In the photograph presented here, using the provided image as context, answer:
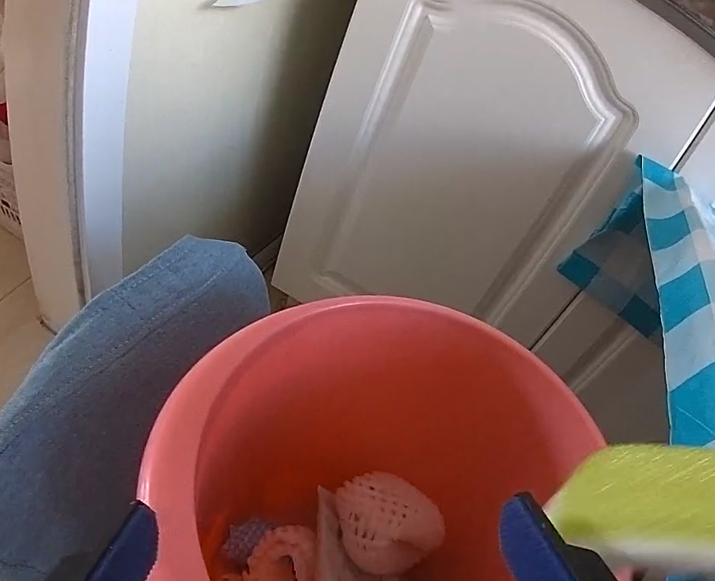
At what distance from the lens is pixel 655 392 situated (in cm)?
58.2

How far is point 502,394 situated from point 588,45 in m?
0.396

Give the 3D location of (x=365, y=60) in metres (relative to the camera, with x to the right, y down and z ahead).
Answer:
(0.013, -0.279, 0.534)

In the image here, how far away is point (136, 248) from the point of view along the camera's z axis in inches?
21.53

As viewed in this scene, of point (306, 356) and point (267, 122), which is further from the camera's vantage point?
point (267, 122)

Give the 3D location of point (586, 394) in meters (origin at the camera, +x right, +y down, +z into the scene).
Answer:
(0.342, 0.142, 0.643)

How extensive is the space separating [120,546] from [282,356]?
138 mm

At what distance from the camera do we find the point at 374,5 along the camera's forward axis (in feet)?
1.606

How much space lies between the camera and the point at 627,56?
0.403 meters

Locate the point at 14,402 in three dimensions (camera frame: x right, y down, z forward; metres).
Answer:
(-0.153, 0.044, 0.171)

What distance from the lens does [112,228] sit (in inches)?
17.06

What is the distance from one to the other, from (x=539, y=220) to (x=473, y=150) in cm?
11.4

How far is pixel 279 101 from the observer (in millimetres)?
656

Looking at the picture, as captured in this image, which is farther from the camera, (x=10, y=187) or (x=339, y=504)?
(x=10, y=187)

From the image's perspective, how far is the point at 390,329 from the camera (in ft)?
0.801

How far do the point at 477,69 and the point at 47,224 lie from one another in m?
0.517

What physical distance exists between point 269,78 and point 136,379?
50.0cm

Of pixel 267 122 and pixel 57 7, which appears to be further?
pixel 267 122

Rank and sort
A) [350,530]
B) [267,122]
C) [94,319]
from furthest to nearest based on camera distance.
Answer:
[267,122], [350,530], [94,319]

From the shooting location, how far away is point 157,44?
15.37 inches

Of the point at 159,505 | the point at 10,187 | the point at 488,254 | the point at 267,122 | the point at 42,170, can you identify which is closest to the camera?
the point at 159,505

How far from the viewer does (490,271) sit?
2.020 feet

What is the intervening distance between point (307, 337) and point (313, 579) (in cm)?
15.4
